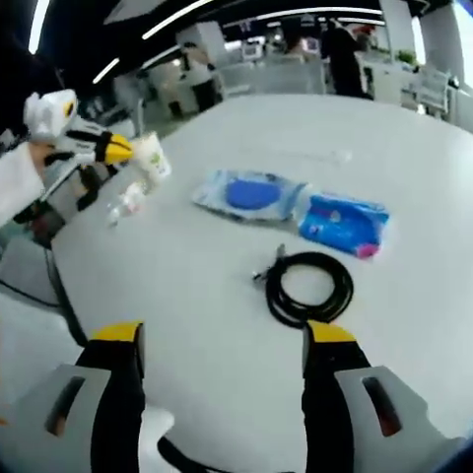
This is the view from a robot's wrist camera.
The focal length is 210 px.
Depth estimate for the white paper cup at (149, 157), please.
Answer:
Approximately 32.3cm.
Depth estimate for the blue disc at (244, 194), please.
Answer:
Approximately 37.9cm.
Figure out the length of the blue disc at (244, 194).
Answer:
It's about 9.9cm long.
